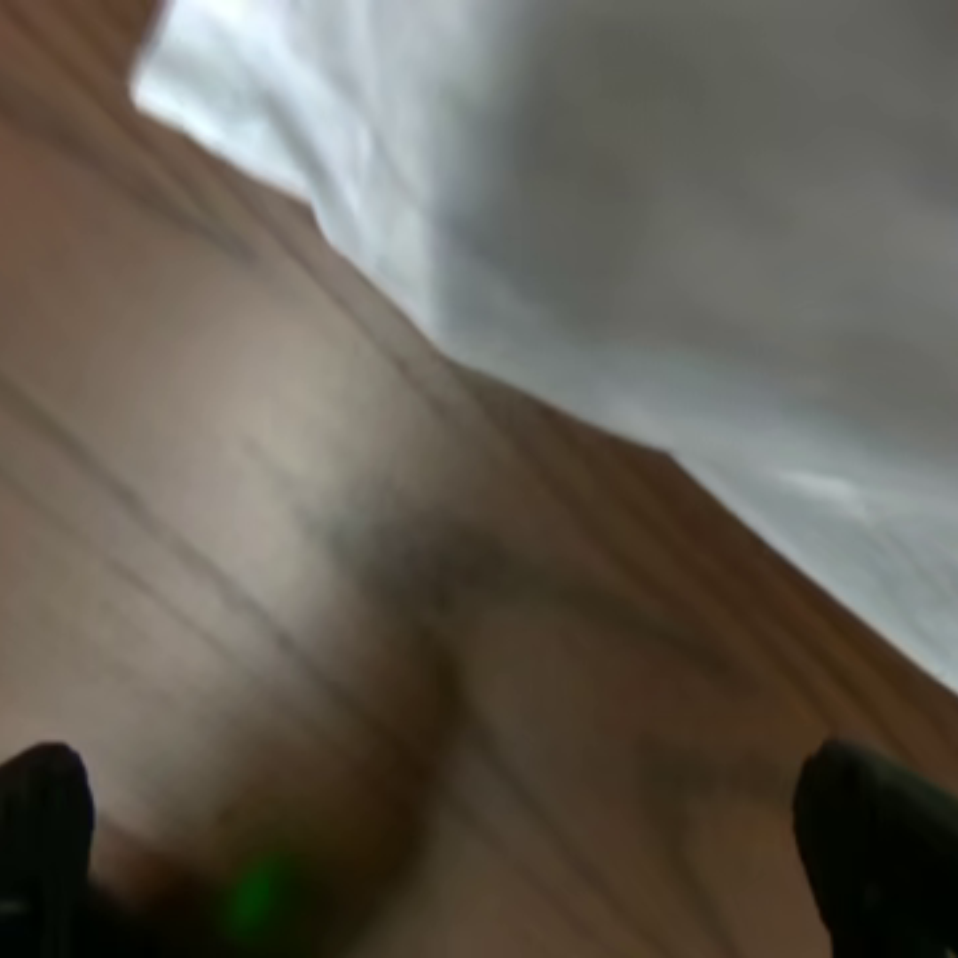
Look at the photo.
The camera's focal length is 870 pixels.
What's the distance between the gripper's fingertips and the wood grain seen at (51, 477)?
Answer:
15.2 cm
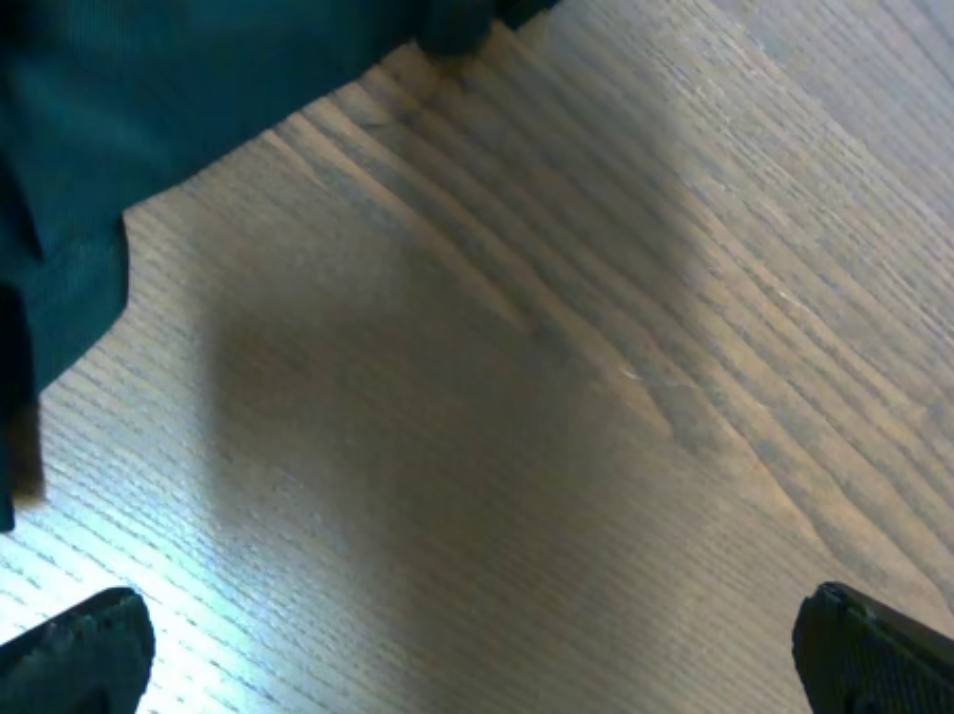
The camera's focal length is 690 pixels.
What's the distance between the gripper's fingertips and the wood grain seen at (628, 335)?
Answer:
14.8 cm
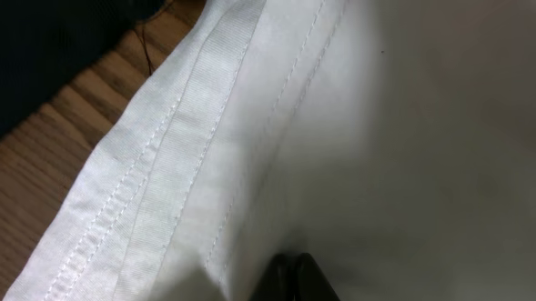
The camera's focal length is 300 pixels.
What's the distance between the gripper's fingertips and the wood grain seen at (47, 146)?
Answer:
9.1 cm
